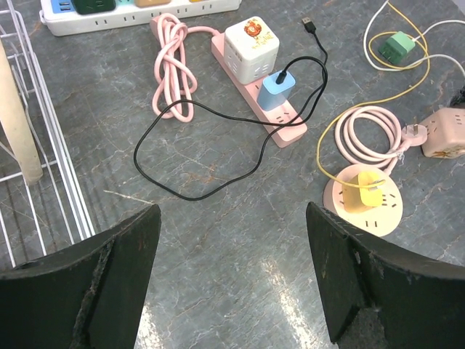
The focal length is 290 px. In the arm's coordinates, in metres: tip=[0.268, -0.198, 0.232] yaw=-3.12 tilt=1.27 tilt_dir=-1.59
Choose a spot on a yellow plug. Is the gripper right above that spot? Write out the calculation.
Yellow plug: pixel (360, 200)
Where the gripper would land: (212, 257)
Error right in the image: about 0.168 m
Error up in the image: about 0.059 m
Image right, in the arm's axes = (cos(yaw), sin(yaw)) = (cos(-3.12), sin(-3.12)) = (-1.000, -0.022)
Image up, in the arm's axes = (-sin(yaw), cos(yaw)) = (0.022, -1.000)
Move = error right * image right + error up * image up = 0.168 * (-1.000, -0.022) + 0.059 * (0.022, -1.000) = (-0.167, -0.063) m
Target = tip + move = (0.268, -0.198) + (-0.167, -0.063) = (0.101, -0.261) m
Length of the move = sqrt((-0.167)^2 + (-0.063)^2) = 0.178 m
Lined up (within 0.02 m)? 0.178 >= 0.02, so no
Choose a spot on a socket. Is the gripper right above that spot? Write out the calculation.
Socket: pixel (285, 113)
Where the gripper would land: (212, 257)
Error right in the image: about 0.096 m
Error up in the image: about 0.196 m
Image right, in the arm's axes = (cos(yaw), sin(yaw)) = (cos(-3.12), sin(-3.12)) = (-1.000, -0.022)
Image up, in the arm's axes = (-sin(yaw), cos(yaw)) = (0.022, -1.000)
Move = error right * image right + error up * image up = 0.096 * (-1.000, -0.022) + 0.196 * (0.022, -1.000) = (-0.092, -0.198) m
Target = tip + move = (0.268, -0.198) + (-0.092, -0.198) = (0.176, -0.396) m
Length of the move = sqrt((-0.092)^2 + (-0.198)^2) = 0.218 m
Lined up (within 0.02 m)? 0.218 >= 0.02, so no
